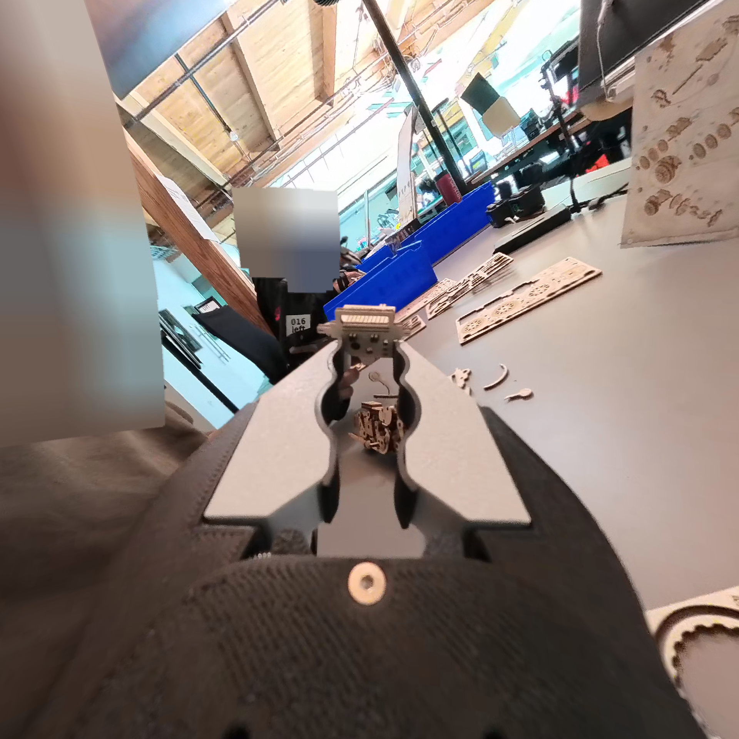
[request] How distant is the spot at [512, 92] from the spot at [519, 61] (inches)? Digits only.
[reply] 22.4
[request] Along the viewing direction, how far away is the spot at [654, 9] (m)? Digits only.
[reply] 0.285
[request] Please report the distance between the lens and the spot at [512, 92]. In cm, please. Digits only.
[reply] 459.6
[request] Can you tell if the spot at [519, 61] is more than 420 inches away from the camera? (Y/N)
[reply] N
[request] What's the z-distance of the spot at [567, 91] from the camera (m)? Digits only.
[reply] 2.413
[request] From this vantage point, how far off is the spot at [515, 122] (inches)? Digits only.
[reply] 91.4
